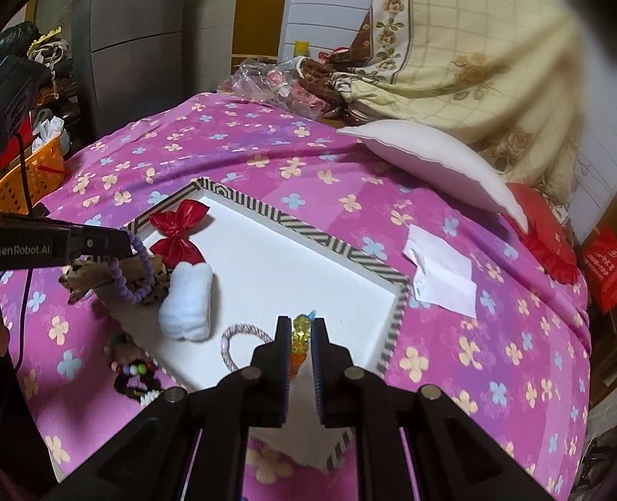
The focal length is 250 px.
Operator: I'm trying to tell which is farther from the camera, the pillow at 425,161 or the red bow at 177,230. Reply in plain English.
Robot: Between the pillow at 425,161 and the red bow at 177,230, the greater distance from the camera belongs to the pillow.
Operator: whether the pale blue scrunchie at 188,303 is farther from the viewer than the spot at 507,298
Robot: no
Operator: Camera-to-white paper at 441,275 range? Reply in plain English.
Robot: In camera coordinates, the white paper at 441,275 has a depth of 324 millimetres.
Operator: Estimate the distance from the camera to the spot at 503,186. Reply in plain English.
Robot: The spot at 503,186 has a depth from the camera of 379 millimetres.
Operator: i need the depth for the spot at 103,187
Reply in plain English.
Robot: From the lens, the spot at 103,187 is about 339 millimetres away.
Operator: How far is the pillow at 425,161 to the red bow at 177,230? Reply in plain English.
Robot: From the pillow at 425,161 to the red bow at 177,230 it is 426 millimetres.
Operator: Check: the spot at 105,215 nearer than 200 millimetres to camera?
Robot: no
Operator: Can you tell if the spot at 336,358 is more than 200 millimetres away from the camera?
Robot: no
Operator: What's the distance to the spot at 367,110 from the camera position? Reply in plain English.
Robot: The distance from the camera to the spot at 367,110 is 718 millimetres.
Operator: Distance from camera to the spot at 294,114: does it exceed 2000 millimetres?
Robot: no
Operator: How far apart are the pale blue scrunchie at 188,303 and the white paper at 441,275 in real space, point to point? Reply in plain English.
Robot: The actual distance between the pale blue scrunchie at 188,303 and the white paper at 441,275 is close to 326 millimetres.
